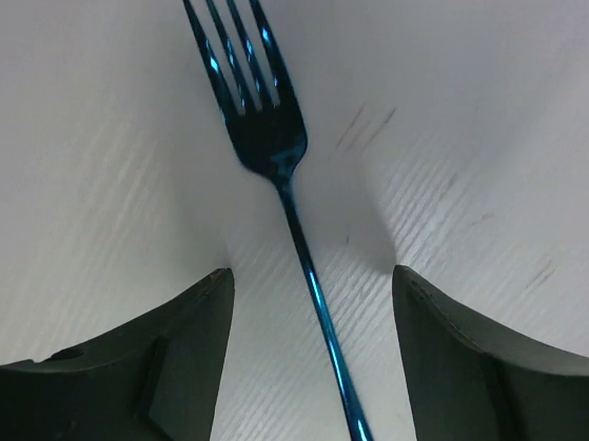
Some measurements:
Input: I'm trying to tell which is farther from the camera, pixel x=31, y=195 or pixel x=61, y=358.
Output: pixel x=31, y=195
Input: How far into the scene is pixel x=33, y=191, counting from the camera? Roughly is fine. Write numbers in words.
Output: one hundred thirty-eight millimetres
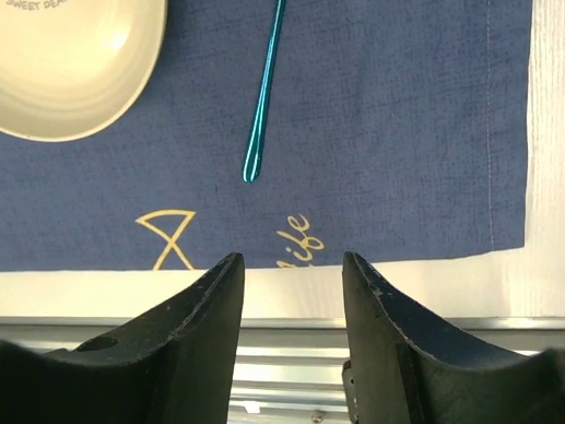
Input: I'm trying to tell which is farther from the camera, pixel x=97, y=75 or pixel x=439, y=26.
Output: pixel x=97, y=75
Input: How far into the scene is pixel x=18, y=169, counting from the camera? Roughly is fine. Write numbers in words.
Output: three hundred thirty-three millimetres
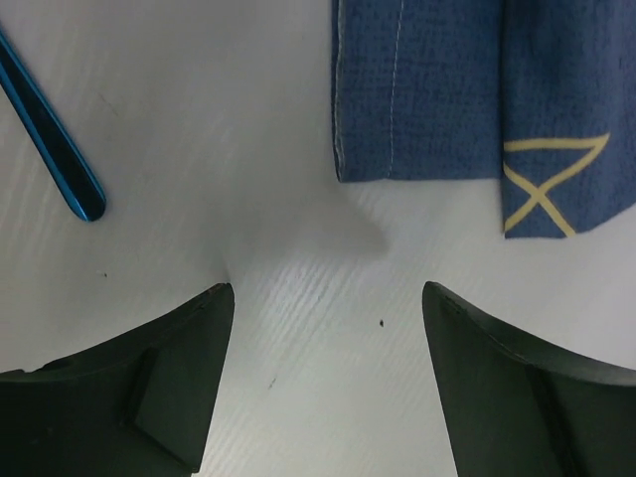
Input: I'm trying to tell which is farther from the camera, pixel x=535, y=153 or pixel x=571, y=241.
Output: pixel x=571, y=241
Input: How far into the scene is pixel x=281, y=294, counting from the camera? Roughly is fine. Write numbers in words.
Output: one hundred fifty-six millimetres
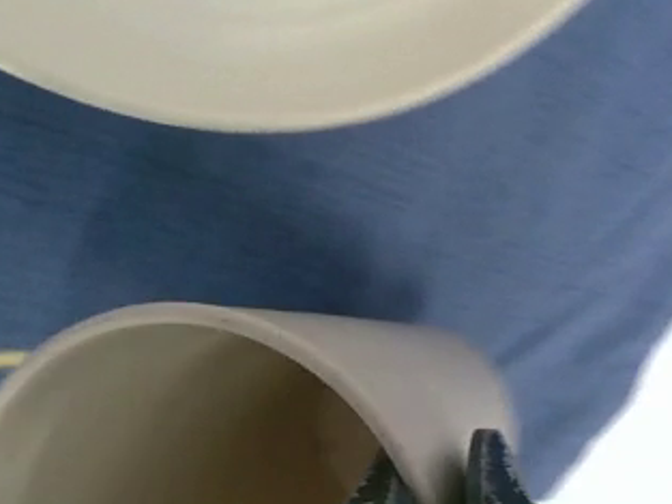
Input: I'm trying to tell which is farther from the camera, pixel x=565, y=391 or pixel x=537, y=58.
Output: pixel x=565, y=391
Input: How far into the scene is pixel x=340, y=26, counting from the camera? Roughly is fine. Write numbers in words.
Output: one hundred seventy-eight millimetres
